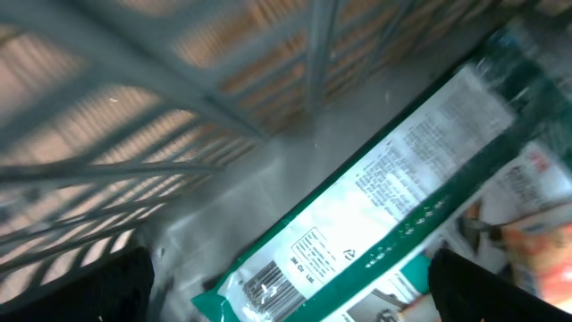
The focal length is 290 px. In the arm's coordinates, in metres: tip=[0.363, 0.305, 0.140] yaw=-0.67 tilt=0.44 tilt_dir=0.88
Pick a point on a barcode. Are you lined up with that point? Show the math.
Barcode: at (273, 294)
Going straight down, the gripper lands at: (285, 203)
Error right in the picture ≈ -0.009 m
Error up in the picture ≈ -0.068 m
Picture right, in the arm's axes = (cos(yaw), sin(yaw)) = (cos(-0.67), sin(-0.67)) = (0.784, -0.621)
Picture up, in the arm's axes = (-sin(yaw), cos(yaw)) = (0.621, 0.784)
Move = error right * picture right + error up * picture up = -0.009 * (0.784, -0.621) + (-0.068) * (0.621, 0.784) = (-0.049, -0.048) m
Target = tip + move = (0.363, 0.305) + (-0.049, -0.048) = (0.314, 0.257) m
Distance to move = sqrt((-0.049)^2 + (-0.048)^2) = 0.069 m
Lined up (within 0.02 m)? 0.069 >= 0.02, so no
